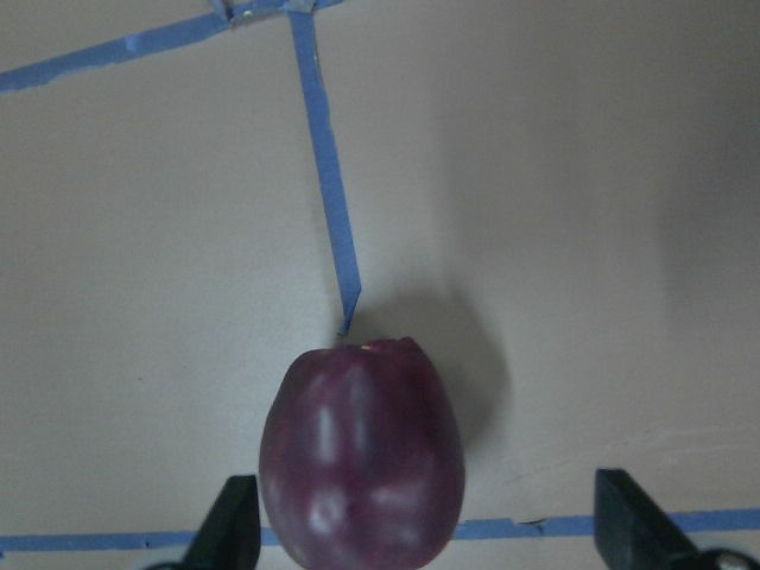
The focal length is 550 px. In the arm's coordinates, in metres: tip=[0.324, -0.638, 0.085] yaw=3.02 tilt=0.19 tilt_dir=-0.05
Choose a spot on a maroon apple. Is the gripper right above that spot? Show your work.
Maroon apple: at (362, 460)
Where the gripper would land: (437, 432)
Error right in the image ≈ -0.025 m
Error up in the image ≈ -0.006 m
Image right, in the arm's axes = (cos(yaw), sin(yaw)) = (cos(3.02), sin(3.02)) = (-0.993, 0.121)
Image up, in the arm's axes = (-sin(yaw), cos(yaw)) = (-0.121, -0.993)
Move = error right · image right + error up · image up = -0.025 · (-0.993, 0.121) + (-0.006) · (-0.121, -0.993) = (0.026, 0.003) m
Target = tip + move = (0.324, -0.638) + (0.026, 0.003) = (0.350, -0.635) m
Distance to move = √(0.026² + 0.003²) = 0.026 m
Lined up (within 0.02 m)? 0.026 ≥ 0.02, so no
